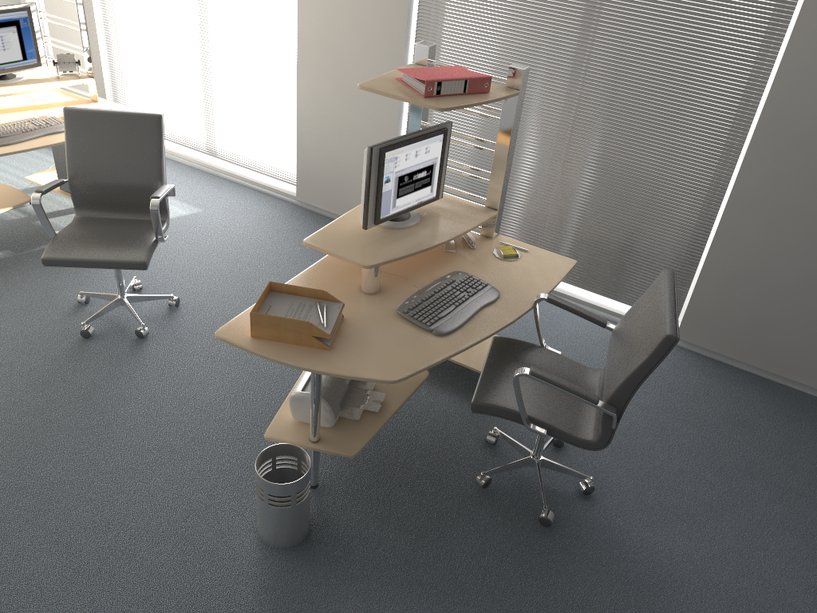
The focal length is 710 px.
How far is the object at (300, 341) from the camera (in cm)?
274.2
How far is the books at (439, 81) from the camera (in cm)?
302.2
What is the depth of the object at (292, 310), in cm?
271.0
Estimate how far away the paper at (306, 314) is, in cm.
272.0
